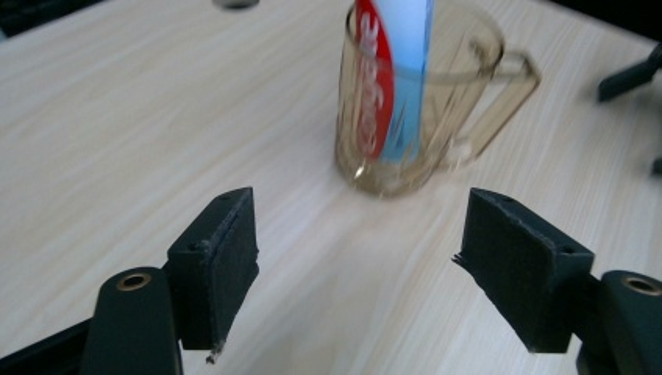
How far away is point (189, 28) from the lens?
1.041ft

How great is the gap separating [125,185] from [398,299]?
185 millimetres

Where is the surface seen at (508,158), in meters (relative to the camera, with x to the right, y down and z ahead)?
(0.135, -0.022, 0.258)

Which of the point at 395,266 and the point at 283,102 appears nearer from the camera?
the point at 395,266

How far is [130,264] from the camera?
19.0 cm

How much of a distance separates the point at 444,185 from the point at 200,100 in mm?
195

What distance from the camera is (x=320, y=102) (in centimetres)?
27.3

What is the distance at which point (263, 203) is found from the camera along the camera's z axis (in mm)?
218

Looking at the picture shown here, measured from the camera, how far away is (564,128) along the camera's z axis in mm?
283

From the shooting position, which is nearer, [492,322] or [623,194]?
[492,322]

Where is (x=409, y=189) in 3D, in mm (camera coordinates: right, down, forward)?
(53, 1, 228)

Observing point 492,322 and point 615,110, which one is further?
point 615,110

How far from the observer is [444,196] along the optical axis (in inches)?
9.19

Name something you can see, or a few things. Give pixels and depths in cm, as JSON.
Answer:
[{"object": "mug", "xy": [437, 117], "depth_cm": 18.0}]

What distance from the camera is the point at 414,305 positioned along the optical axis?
19.0 centimetres

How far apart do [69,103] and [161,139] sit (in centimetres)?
8.2

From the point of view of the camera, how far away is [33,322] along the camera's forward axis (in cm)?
17.0

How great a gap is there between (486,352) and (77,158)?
0.916 ft
